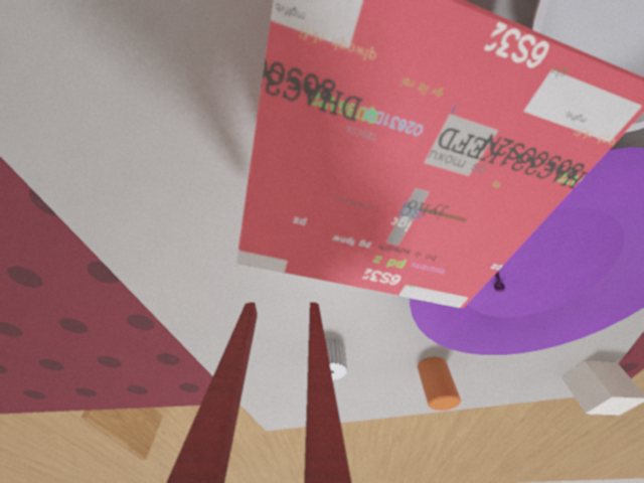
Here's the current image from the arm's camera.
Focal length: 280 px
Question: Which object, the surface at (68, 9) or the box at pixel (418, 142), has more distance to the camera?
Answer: surface at (68, 9)

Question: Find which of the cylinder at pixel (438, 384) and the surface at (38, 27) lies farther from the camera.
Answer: cylinder at pixel (438, 384)

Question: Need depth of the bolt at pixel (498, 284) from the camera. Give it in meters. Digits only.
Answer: 0.202

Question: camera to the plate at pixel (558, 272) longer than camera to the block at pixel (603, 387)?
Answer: nope

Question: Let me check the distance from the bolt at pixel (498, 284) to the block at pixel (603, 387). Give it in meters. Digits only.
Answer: 0.185

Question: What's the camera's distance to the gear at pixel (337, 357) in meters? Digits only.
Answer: 0.241

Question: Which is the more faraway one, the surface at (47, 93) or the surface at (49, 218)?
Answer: surface at (49, 218)

